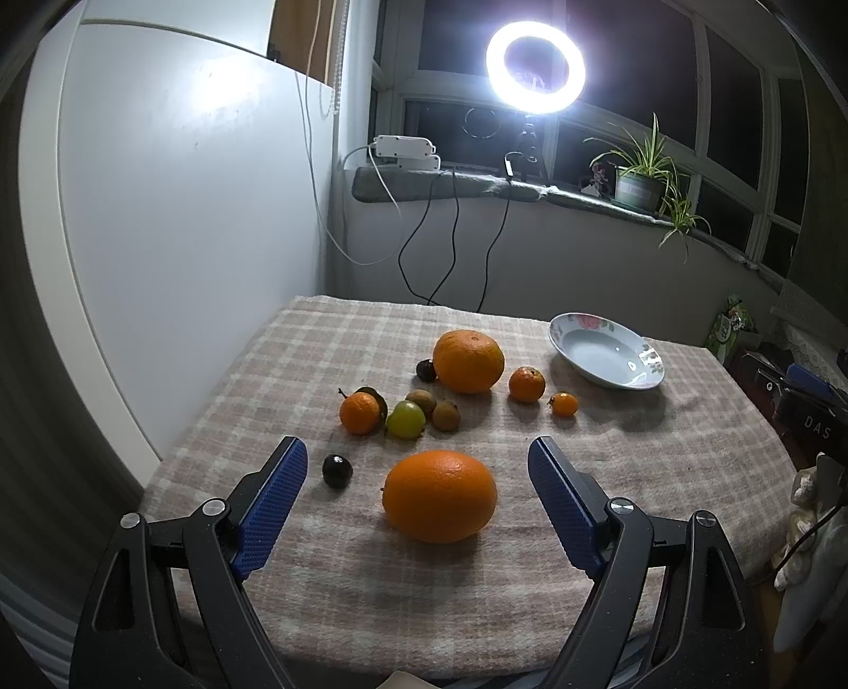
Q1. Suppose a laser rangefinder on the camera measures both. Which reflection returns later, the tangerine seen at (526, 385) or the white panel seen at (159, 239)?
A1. the tangerine

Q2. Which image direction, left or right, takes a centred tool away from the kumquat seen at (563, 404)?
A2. left

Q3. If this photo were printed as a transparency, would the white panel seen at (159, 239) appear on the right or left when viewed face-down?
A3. right

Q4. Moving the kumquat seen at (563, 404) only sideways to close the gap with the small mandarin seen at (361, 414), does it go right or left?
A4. left

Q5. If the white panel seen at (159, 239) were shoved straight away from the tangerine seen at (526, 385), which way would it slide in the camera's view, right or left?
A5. left

